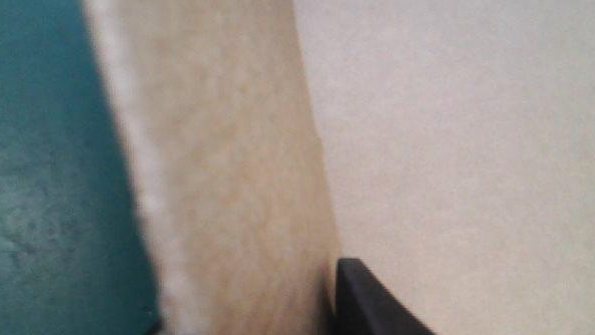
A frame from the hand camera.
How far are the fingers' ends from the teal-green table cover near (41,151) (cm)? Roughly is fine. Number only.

9

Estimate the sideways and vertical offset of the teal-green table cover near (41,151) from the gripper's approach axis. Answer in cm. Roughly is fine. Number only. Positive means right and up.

(-7, 2)

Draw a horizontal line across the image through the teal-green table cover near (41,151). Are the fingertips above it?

no

